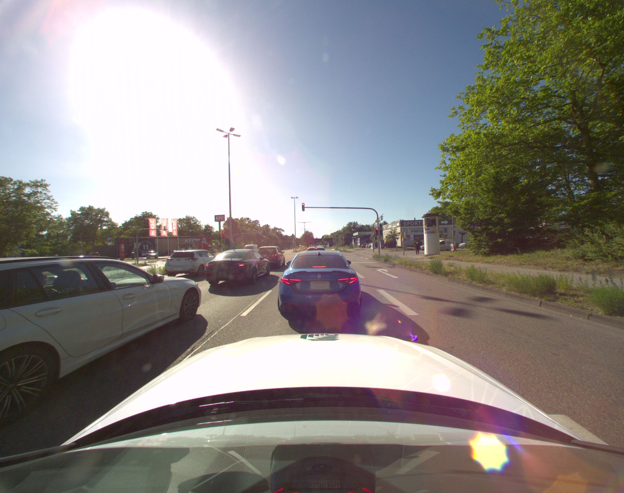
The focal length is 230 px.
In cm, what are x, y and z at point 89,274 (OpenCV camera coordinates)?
(-304, 39, 313)

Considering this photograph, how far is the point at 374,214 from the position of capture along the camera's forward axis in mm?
24731

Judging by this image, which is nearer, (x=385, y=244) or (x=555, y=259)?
(x=555, y=259)

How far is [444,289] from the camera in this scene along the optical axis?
25.9 feet

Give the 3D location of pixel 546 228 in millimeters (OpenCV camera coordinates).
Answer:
(13201, -919, 13411)

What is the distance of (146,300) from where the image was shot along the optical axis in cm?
366

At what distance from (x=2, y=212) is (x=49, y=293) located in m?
29.3

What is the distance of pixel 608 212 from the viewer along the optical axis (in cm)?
925

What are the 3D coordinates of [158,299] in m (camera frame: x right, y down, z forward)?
(-2.65, 0.91, 3.92)

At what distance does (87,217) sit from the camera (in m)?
74.9

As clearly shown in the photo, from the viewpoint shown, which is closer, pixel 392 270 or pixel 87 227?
pixel 392 270

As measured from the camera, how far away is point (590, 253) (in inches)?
360

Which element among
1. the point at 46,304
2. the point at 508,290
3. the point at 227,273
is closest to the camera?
the point at 46,304

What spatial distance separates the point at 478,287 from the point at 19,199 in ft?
119

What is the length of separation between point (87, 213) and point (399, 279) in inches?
4001

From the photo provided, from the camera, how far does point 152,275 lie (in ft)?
12.6

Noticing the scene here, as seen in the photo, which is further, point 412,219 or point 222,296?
point 412,219

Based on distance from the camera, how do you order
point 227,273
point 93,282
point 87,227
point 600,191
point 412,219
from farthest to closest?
point 87,227 → point 412,219 → point 600,191 → point 227,273 → point 93,282

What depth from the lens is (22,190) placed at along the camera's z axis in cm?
2049

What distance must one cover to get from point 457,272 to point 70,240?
10489 cm

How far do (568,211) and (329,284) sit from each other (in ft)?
42.4

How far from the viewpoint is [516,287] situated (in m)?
6.59

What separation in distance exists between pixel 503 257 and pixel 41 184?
37961 mm
